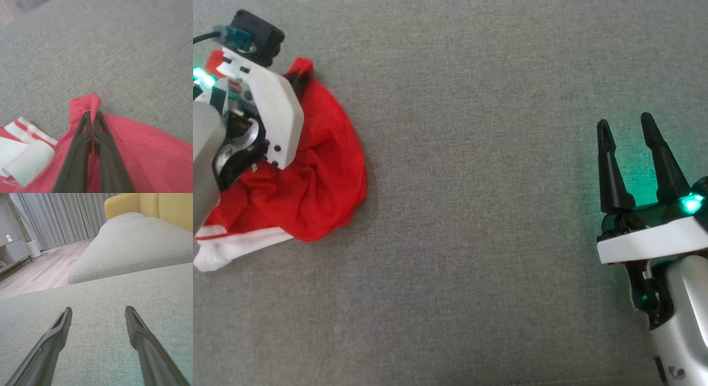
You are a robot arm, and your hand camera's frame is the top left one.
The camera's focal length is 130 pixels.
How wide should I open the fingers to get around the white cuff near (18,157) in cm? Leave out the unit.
2
